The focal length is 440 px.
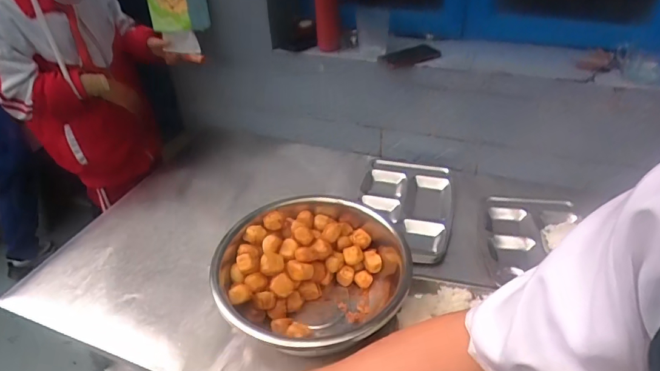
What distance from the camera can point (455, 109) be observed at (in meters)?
1.133

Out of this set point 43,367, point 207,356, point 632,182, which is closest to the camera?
point 207,356

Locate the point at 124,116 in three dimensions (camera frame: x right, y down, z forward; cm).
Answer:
(-60.1, -20.3, 127.6)

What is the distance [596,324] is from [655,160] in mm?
994

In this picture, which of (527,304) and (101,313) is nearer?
(527,304)

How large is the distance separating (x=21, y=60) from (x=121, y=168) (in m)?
0.403

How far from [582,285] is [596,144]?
3.071ft

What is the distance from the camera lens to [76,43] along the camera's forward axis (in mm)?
1188

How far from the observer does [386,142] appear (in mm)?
1261

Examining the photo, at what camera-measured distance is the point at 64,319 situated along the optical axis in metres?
0.902

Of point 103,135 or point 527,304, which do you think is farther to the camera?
point 103,135

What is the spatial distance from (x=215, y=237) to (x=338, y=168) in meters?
0.469

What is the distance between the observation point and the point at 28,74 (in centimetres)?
109.8

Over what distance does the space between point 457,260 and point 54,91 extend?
1107 millimetres

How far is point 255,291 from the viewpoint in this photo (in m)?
0.879

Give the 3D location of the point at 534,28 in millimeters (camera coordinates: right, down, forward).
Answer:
(477, -368, 1021)

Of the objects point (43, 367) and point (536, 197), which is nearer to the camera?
point (536, 197)

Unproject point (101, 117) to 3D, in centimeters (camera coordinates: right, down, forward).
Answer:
(-65.1, -19.4, 124.3)

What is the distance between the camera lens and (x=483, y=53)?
107.4 cm

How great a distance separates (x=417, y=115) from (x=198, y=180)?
68.8cm

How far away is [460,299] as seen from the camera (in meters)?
0.911

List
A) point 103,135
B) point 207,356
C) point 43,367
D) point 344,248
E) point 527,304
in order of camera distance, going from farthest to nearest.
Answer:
point 43,367 → point 103,135 → point 344,248 → point 207,356 → point 527,304

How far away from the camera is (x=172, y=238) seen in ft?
3.605
